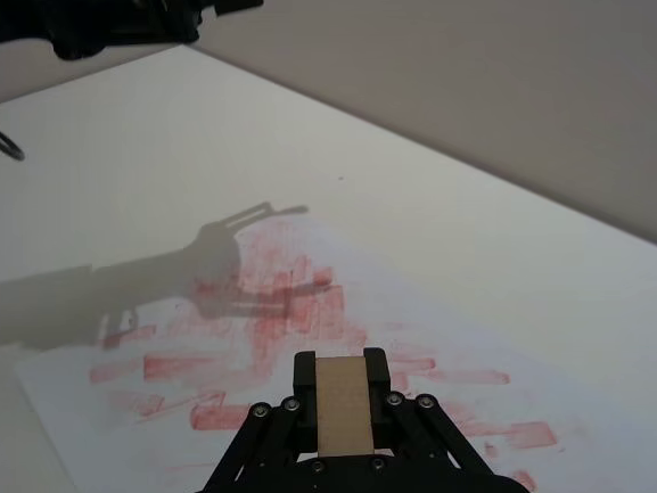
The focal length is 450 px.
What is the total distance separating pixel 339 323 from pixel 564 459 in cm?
13.1

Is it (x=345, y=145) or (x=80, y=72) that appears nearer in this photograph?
(x=345, y=145)

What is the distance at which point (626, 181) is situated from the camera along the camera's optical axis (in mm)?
291

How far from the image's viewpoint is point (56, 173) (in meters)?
0.437

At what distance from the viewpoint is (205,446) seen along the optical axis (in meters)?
0.220

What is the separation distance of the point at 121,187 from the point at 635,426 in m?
0.406

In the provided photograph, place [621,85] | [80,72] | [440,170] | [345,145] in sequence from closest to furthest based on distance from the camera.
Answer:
1. [621,85]
2. [440,170]
3. [345,145]
4. [80,72]

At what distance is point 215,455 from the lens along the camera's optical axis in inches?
8.51

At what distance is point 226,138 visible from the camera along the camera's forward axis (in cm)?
43.5

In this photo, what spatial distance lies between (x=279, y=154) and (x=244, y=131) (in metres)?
0.060

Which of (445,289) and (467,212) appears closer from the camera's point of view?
(445,289)

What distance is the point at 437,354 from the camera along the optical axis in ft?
0.812

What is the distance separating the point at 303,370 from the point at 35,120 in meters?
0.547

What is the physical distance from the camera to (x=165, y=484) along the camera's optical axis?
20.9 cm

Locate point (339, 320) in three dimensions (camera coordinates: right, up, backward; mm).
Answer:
(7, -44, -269)

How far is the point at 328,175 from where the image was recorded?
1.220ft

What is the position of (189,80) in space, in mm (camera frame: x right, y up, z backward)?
(-168, 202, -542)

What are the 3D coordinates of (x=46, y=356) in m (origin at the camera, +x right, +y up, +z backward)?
(-0.173, -0.068, -0.272)

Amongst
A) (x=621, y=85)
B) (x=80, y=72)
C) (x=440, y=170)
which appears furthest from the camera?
(x=80, y=72)

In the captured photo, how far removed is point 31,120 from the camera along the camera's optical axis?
53.5 cm

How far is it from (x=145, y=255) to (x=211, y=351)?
0.109 metres

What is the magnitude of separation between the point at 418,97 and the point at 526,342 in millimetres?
235
